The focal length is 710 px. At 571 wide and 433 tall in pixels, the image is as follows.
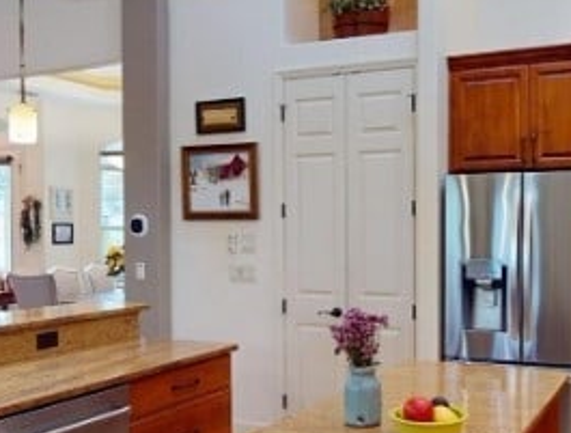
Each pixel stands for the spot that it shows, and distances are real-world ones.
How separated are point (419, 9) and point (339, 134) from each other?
0.88 m

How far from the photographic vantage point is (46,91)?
9.94 m

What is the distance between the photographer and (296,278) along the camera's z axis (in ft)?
15.2

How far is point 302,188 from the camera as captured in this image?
15.1 feet

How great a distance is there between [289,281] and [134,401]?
1.98 metres

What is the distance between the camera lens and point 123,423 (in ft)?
8.87

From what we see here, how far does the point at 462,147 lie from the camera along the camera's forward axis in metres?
4.06

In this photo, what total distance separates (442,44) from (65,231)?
25.4 ft

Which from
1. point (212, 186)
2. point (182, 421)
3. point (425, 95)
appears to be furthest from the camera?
point (212, 186)

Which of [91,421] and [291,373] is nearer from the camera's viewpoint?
[91,421]

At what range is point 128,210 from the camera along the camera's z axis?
5233 mm

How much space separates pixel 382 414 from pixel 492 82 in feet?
8.58

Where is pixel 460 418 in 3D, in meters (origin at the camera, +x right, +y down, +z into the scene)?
(0.43, 0.50, 1.66)

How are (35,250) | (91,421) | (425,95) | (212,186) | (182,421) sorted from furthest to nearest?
(35,250) > (212,186) > (425,95) > (182,421) > (91,421)

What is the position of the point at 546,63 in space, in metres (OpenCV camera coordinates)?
(1.45, -0.85, 3.84)

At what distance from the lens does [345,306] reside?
443 centimetres

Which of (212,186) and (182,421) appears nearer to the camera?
(182,421)

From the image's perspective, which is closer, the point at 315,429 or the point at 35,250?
the point at 315,429

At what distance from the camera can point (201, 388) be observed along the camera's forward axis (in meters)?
3.15

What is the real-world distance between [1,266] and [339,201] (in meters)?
7.76

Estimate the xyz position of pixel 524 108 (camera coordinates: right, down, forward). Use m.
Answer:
(1.34, -0.61, 3.87)

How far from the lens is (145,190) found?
5119 millimetres

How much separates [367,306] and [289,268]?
62 centimetres
